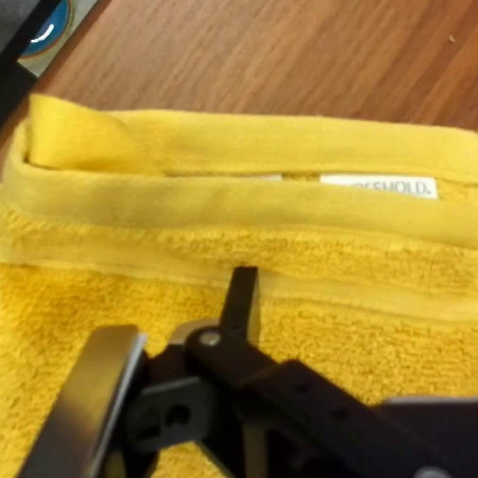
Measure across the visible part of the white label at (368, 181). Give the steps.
Actual span ≈ 3.9 cm
Edges: (320, 177), (436, 188)
Span in pixels = √((436 - 320)² + (188 - 177)²) = 117 px
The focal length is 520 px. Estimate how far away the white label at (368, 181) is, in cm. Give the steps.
Depth = focal length · actual span / span in pixels = 520 · 3.9 / 117 = 17.3 cm
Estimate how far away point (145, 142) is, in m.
0.166
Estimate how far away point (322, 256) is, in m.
0.163
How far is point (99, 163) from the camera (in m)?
0.161
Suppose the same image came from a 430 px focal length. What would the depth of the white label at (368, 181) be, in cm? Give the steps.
Depth = focal length · actual span / span in pixels = 430 · 3.9 / 117 = 14.3 cm
